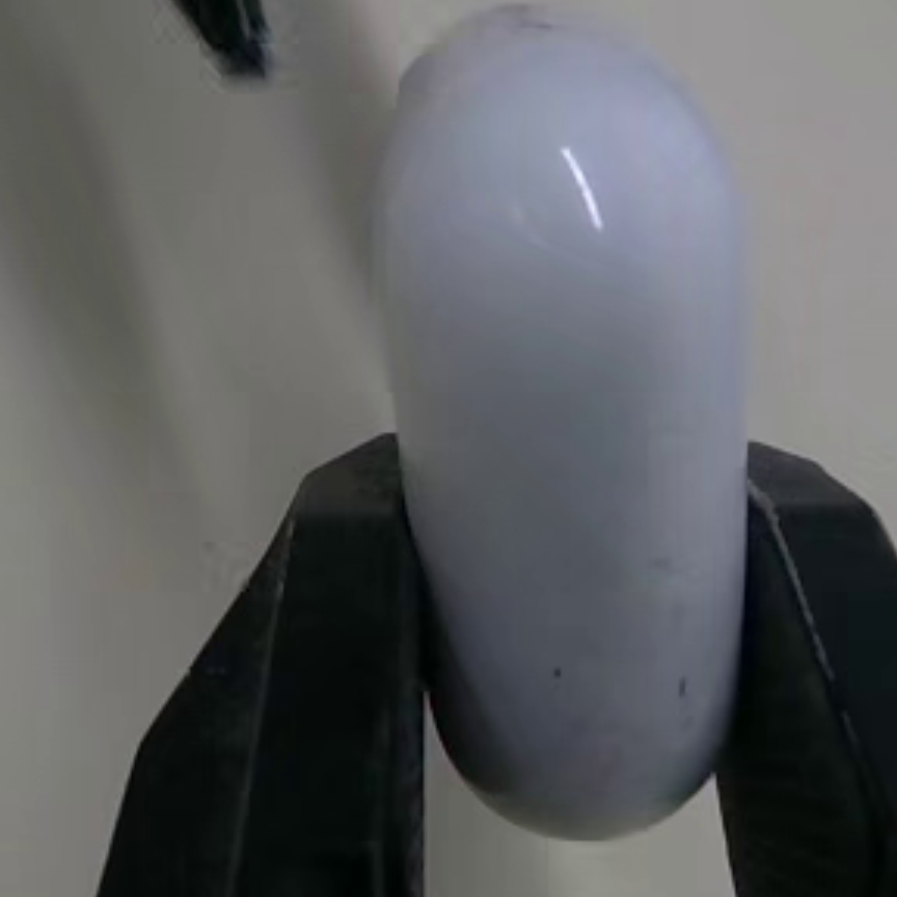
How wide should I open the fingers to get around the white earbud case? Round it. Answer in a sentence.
It measures about 2 cm.
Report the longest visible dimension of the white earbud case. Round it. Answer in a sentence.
It measures roughly 5 cm.
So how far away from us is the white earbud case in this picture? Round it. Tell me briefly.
6 cm.
